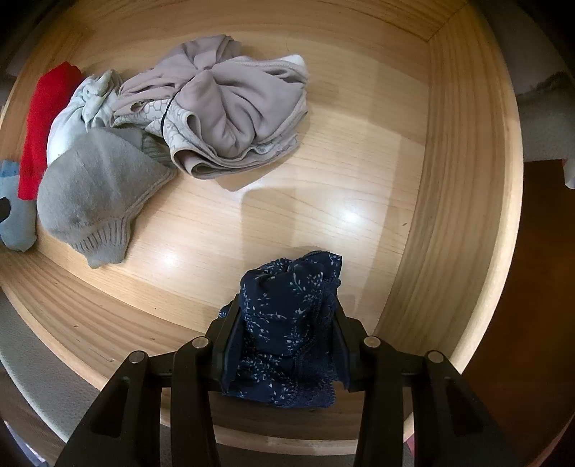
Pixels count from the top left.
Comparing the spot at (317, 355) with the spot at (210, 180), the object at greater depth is the spot at (210, 180).
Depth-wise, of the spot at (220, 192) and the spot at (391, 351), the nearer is the spot at (391, 351).
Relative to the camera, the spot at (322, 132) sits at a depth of 12.5 centimeters.
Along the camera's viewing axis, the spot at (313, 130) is 12.4 centimeters out.
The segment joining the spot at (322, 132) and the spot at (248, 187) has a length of 5.8 centimeters.
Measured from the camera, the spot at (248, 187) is 13.1 centimeters away.
